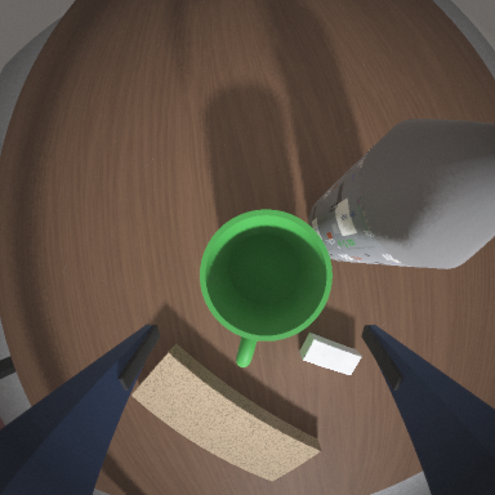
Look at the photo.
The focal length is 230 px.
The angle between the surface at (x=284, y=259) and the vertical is 90°.
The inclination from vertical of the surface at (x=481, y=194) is 29°.
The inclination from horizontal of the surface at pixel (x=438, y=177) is 62°.
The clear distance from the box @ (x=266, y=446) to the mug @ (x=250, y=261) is 2 inches.
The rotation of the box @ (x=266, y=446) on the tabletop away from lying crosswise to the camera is 42°.
